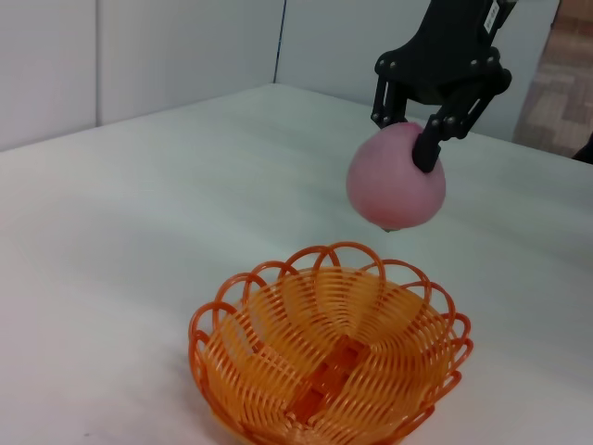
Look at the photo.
[INFO] closer one (the surface at 227,112, the surface at 475,19): surface at 475,19
[INFO] the surface at 262,89 depth value (metres): 0.829
[INFO] the surface at 475,19 distance from the surface at 472,331 (metres): 0.188
[INFO] depth of the surface at 472,331 (metres): 0.358
[INFO] estimated depth of the surface at 190,68 (metres): 0.673
[INFO] the surface at 47,127 z-depth (metres): 0.529
[INFO] camera-to-surface at 152,260 distance (metres): 0.378
[INFO] 3D distance between the surface at 227,112 and the surface at 262,89 (metres): 0.146
